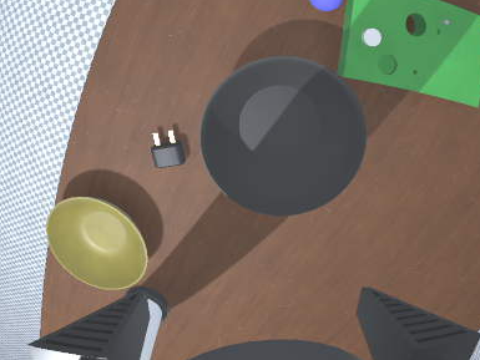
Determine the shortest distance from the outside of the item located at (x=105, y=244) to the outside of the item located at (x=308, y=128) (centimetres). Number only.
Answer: 15
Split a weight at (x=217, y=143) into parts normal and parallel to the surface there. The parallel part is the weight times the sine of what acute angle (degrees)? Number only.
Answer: 58
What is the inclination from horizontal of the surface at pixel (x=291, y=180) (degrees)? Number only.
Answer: 51
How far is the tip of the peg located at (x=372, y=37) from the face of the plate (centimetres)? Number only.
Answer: 1
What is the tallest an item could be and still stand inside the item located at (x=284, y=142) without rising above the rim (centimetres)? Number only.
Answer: 7
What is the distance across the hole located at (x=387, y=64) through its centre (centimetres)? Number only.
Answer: 3
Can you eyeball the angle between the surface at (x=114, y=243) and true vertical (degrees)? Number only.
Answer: 89
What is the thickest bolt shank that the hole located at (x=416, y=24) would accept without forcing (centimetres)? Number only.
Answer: 3
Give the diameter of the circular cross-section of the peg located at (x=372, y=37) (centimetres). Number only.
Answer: 2
